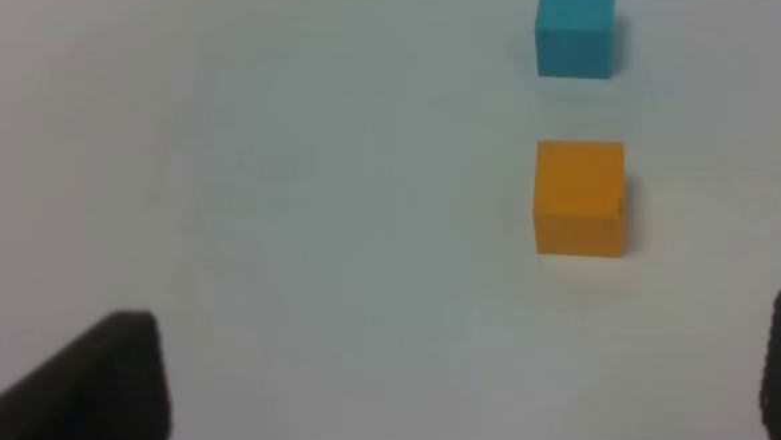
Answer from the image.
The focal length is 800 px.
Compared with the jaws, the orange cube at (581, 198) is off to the right.
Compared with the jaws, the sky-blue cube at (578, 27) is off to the right.
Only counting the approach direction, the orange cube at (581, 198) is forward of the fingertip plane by 21.7 cm.
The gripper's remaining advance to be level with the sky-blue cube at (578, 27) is 29.9 cm.
